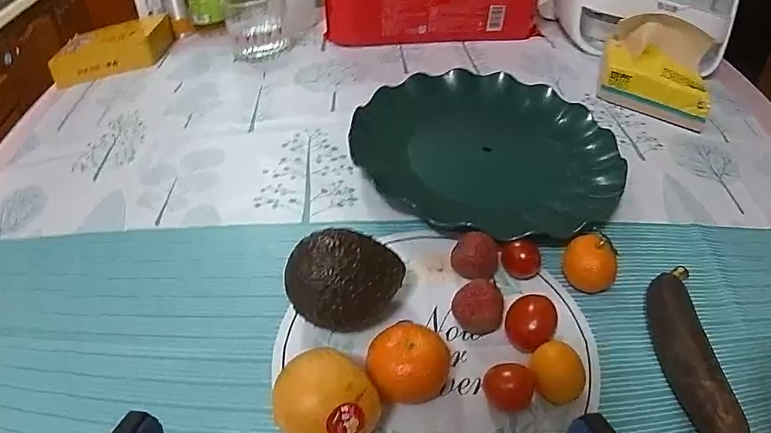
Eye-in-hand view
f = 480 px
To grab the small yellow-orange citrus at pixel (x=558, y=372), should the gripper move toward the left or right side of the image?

right

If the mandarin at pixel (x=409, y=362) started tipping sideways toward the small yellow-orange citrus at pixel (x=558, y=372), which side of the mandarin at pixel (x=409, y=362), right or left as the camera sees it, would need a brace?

right

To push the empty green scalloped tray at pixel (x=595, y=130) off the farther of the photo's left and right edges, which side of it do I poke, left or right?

right

